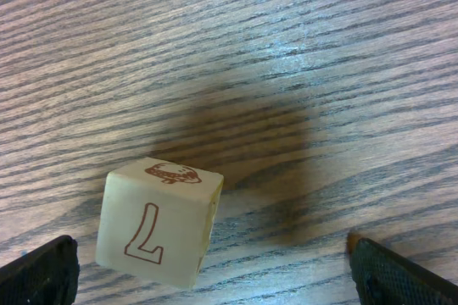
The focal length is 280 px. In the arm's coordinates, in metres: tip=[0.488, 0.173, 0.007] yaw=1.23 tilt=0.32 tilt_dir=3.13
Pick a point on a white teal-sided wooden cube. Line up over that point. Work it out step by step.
White teal-sided wooden cube: pixel (161, 194)
Where the gripper would land: (223, 237)
Gap right in the image ≈ -0.013 m
Gap up in the image ≈ 0.025 m
Image right, in the arm's axes = (cos(yaw), sin(yaw)) = (cos(1.23), sin(1.23)) = (0.334, 0.942)
Image up, in the arm's axes = (-sin(yaw), cos(yaw)) = (-0.942, 0.334)
Move = gap right × image right + gap up × image up = -0.013 × (0.334, 0.942) + 0.025 × (-0.942, 0.334) = (-0.028, -0.004) m
Target = tip + move = (0.488, 0.173) + (-0.028, -0.004) = (0.460, 0.169) m
Distance to move = √((-0.028)² + (-0.004)²) = 0.028 m
Lined up already (within 0.02 m)? 0.028 ≥ 0.02, so no
